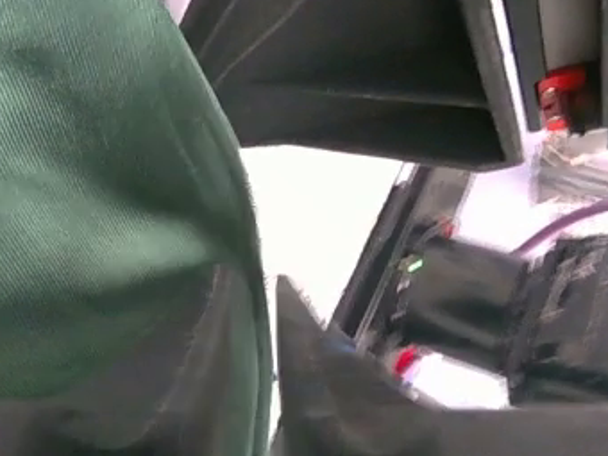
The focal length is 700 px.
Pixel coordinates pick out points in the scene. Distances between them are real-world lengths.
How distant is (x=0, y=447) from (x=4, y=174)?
0.336 feet

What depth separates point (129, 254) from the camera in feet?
0.47

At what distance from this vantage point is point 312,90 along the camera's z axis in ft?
0.46

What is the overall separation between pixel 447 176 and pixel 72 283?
29.8cm

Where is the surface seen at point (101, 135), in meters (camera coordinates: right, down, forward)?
(-0.040, -0.018, 0.135)

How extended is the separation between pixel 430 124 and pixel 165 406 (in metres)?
0.09

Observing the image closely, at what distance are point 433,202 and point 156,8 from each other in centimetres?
27.3

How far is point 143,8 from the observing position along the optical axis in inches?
5.27

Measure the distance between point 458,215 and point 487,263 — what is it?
9.2 cm

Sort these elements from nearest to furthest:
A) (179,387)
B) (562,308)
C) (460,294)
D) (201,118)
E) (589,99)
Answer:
(179,387) < (589,99) < (201,118) < (562,308) < (460,294)

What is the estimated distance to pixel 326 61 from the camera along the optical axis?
13.6 centimetres

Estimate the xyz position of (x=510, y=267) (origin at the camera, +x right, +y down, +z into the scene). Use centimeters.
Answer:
(10.1, 1.9, 35.1)

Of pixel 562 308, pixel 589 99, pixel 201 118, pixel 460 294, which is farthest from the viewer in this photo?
pixel 460 294

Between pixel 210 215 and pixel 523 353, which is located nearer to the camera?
pixel 210 215

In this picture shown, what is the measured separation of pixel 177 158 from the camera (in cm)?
14.5

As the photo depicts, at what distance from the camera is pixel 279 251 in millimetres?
260

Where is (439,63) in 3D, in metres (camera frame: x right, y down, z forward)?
(0.024, -0.030, 0.128)

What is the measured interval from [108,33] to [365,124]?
0.06 m

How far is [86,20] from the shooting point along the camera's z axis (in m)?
0.13

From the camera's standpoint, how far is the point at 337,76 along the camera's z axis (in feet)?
0.45

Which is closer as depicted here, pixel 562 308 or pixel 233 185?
pixel 233 185

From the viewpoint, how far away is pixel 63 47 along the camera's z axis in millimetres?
127

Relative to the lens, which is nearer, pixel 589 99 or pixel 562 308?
pixel 589 99
